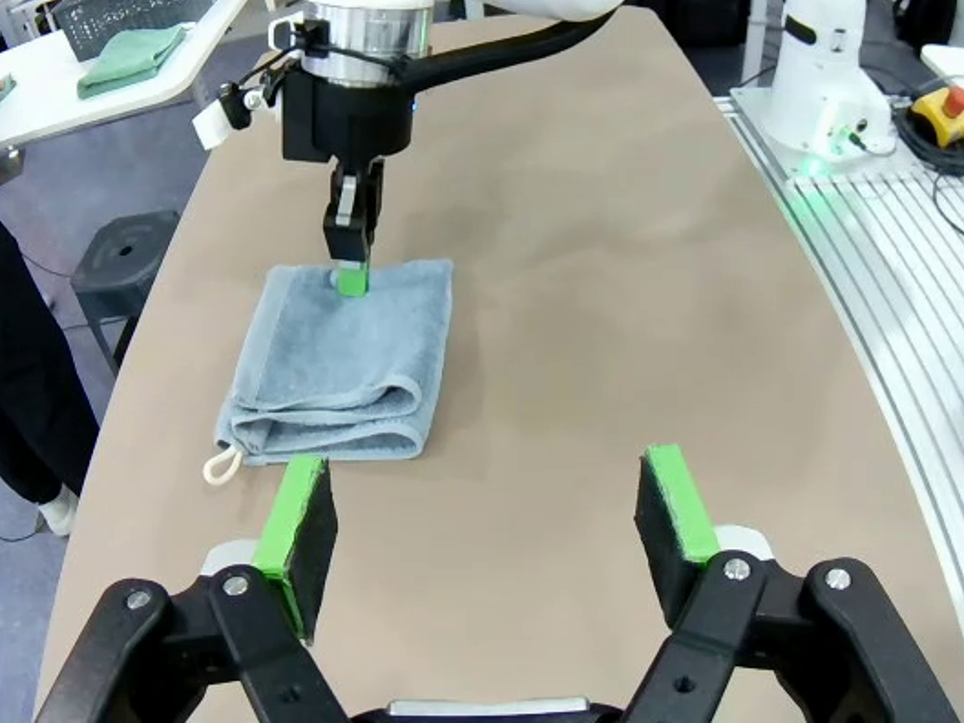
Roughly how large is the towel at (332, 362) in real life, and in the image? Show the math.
Real size ≈ 15.4 cm
Edges: (238, 367), (443, 358)
Size in the image = √((443 − 238)² + (367 − 358)²) = 205 px
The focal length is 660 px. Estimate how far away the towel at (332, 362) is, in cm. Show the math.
Distance = focal length × real size / size in the image = 660 × 15.4 / 205 = 49.6 cm
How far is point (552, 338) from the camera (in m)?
0.49
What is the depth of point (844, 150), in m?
0.81
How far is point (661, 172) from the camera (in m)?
0.63
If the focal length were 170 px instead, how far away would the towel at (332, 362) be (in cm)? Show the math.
Distance = focal length × real size / size in the image = 170 × 15.4 / 205 = 12.8 cm
